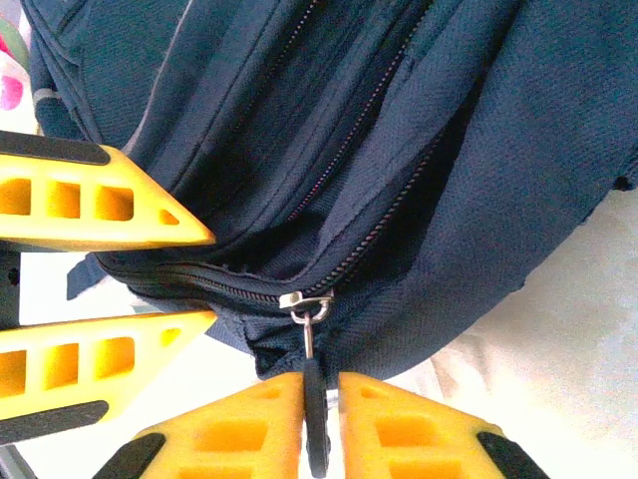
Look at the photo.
In terms of depth, which comes first from the camera: the slider seen at (304, 298) or the surface at (27, 76)?
The slider seen at (304, 298)
Which is closer to the camera if you compare the surface at (62, 278) and the surface at (191, 130)?
The surface at (191, 130)
Estimate depth: the surface at (449, 370).
13.2 cm
What is the distance between the slider seen at (304, 298) and the surface at (449, 370), measured point to point?
6.6 cm
Work out how far the surface at (515, 312) is from the camera's viewpoint.
12.2 cm
camera to the surface at (181, 194) distance pls
14.4 cm
For this image, determine the depth of the surface at (324, 150).
11.6 cm
